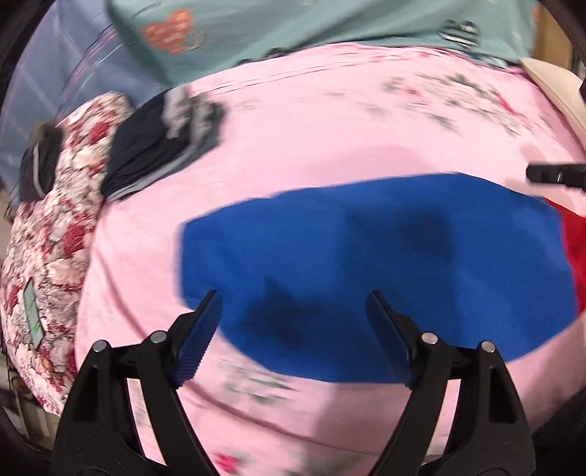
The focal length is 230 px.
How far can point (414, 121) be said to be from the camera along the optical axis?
26.8 centimetres

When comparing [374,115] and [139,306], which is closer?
[139,306]

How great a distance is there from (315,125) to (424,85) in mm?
235

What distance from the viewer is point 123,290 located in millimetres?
267

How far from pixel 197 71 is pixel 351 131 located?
0.480 metres

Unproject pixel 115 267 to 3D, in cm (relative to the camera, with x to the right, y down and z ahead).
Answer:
(-29.8, 5.6, 29.3)

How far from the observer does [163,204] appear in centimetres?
32.1

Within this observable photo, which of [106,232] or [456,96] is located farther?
[106,232]

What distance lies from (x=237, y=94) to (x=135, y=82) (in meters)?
0.321

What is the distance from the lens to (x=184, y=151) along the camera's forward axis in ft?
1.053

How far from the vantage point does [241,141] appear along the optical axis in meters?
0.331

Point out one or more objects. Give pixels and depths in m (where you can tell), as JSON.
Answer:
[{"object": "red flowered quilt", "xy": [55, 234]}, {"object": "teal cover", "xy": [329, 26]}, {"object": "bed", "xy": [329, 146], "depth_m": 0.282}, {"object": "pants", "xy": [373, 271]}]

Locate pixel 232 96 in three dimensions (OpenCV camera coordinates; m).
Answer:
(-0.125, -0.288, 0.400)

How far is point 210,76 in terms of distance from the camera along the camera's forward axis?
1.404 feet

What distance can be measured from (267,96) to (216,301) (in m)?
0.395

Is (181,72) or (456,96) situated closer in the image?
(456,96)

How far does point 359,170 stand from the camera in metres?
0.253

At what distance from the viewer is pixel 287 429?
141mm
